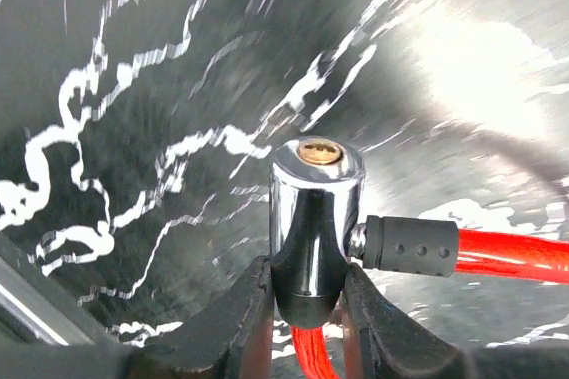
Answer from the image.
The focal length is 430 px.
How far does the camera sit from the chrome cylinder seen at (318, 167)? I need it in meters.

0.108 m, roughly.

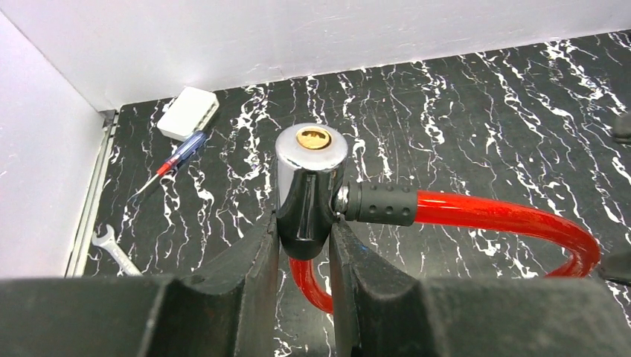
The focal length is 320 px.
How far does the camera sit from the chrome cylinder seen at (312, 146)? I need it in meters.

0.107 m, roughly.

